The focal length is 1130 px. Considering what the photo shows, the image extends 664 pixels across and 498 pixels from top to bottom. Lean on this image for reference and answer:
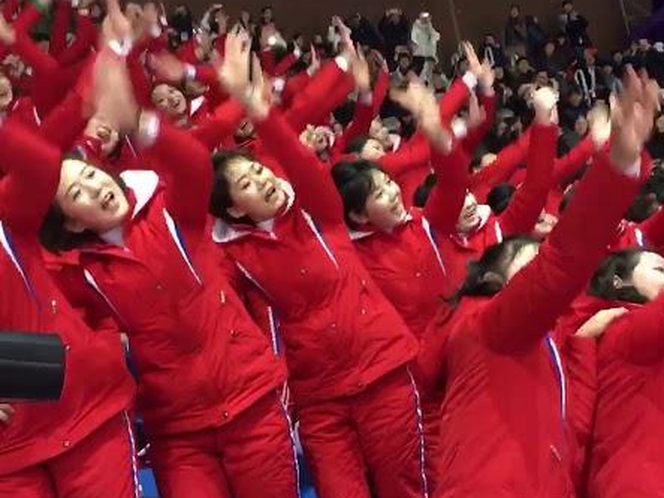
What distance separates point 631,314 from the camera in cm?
284

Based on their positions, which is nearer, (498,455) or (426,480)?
(498,455)

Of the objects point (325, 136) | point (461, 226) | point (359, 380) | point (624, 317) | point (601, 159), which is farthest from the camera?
point (325, 136)

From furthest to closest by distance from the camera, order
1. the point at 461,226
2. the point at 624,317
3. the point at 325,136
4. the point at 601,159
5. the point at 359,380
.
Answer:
the point at 325,136 → the point at 461,226 → the point at 359,380 → the point at 624,317 → the point at 601,159

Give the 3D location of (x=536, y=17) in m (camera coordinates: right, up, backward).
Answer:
(2.77, 3.14, -15.40)

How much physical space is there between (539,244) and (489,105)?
285 centimetres

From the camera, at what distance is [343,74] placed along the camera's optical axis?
4.85m

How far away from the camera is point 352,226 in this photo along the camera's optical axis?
4.07 metres

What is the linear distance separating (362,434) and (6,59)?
3.17 m

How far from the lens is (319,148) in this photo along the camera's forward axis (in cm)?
537

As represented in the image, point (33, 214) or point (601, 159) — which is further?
point (33, 214)

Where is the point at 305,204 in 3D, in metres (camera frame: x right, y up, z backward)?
(-0.09, 0.15, -3.69)

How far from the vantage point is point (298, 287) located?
366 centimetres

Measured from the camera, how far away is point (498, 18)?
52.3 feet

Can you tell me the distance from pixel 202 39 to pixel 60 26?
2.62 ft

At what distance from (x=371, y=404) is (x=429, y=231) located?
2.71ft

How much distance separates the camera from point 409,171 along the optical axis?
5017 mm

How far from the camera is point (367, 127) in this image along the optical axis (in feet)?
19.6

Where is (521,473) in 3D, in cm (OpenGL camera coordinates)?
(44, -52, -262)

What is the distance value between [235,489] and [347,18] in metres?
11.2

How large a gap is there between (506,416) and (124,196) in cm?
127

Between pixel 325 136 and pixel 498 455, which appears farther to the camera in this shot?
pixel 325 136

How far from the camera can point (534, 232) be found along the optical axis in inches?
192
